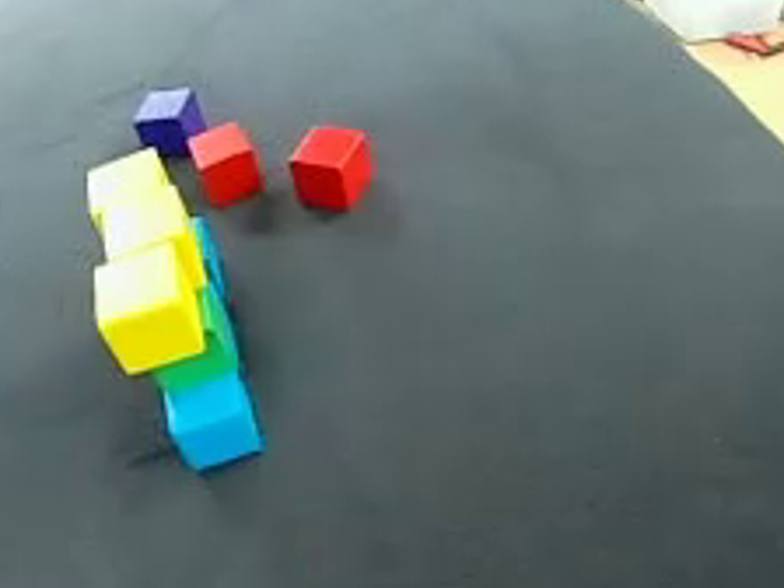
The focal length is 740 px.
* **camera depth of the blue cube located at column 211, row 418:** 28.6 cm.
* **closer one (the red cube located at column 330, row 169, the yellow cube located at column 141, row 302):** The yellow cube.
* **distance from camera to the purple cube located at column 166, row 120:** 40.6 cm.
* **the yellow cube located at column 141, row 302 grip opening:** 3.5 cm.
